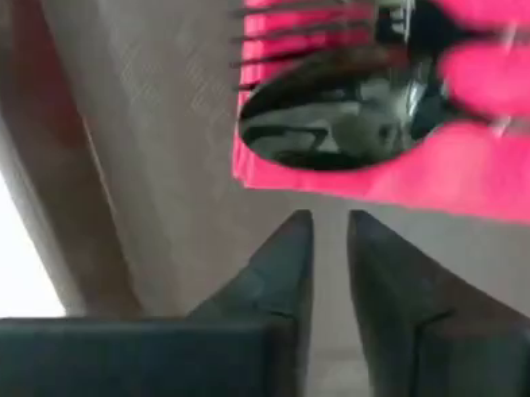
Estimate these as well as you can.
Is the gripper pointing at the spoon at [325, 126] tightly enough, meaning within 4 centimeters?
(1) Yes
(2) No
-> 1
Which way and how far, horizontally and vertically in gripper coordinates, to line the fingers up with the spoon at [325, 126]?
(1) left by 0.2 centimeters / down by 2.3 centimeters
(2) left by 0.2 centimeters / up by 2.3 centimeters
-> 2
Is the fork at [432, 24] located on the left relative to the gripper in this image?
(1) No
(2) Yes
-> 1
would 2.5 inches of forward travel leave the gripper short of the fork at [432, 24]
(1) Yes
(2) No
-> 2
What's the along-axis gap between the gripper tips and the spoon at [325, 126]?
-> 1.8 centimeters
